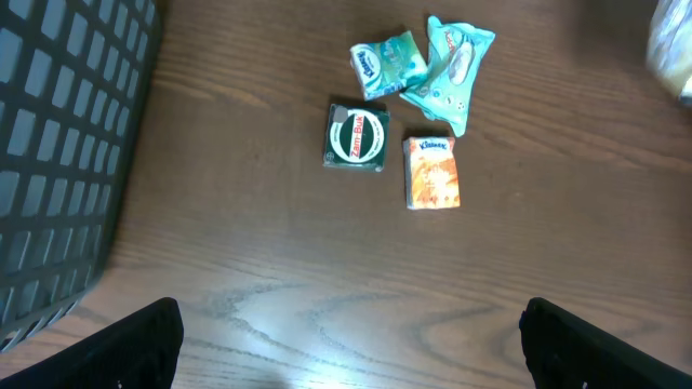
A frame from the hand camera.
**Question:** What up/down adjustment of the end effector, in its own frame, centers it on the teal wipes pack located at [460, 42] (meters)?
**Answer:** The gripper should go 0.055 meters up.

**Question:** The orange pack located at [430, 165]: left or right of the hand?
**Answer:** That's right.

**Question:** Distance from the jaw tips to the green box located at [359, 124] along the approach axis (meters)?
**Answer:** Around 0.286 meters to go.

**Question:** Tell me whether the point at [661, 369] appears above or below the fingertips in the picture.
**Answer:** The point at [661, 369] appears below the fingertips in the picture.

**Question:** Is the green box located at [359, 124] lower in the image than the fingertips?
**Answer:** No.

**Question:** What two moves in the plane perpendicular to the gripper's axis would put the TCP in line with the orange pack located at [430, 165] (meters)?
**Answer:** Go 0.083 meters right and 0.058 meters down.

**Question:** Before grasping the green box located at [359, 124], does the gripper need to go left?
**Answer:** No.

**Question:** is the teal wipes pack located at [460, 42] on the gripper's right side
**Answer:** Yes.

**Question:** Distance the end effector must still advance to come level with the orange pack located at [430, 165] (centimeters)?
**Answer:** 26.3 centimeters along the approach axis.

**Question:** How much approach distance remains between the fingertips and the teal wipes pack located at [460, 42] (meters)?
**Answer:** Looks like 0.326 meters.

